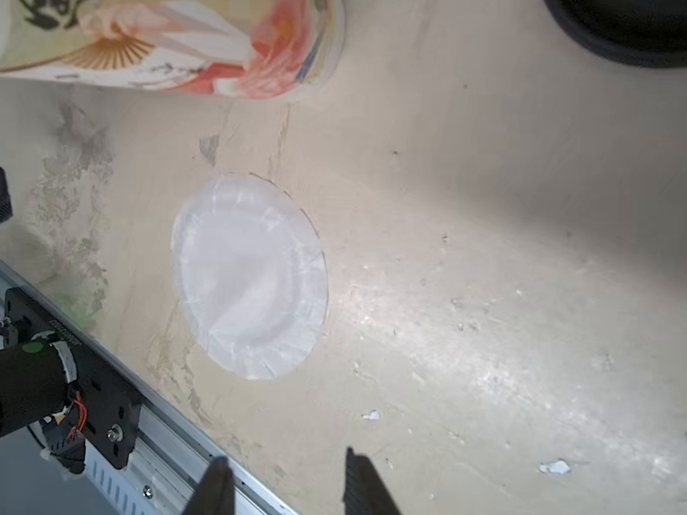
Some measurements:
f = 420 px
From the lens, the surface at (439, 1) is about 18 cm away.
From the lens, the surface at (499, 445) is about 20 cm away.
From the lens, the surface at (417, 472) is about 22 cm away.
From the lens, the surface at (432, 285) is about 20 cm away.
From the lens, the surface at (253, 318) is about 25 cm away.
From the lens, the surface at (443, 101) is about 18 cm away.
